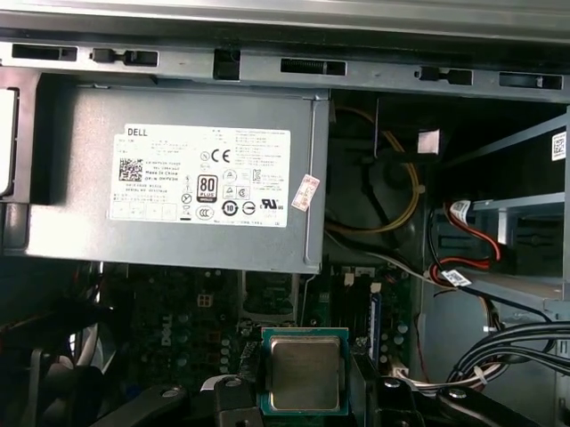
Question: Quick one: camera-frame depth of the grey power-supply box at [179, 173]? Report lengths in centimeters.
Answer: The distance from the camera to the grey power-supply box at [179, 173] is 15.4 cm.

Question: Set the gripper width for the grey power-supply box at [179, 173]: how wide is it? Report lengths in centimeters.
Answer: The real-world width of the grey power-supply box at [179, 173] is close to 8.0 cm.

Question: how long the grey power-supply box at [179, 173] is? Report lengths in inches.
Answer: Judging from the image, the grey power-supply box at [179, 173] is about 4.7 in long.

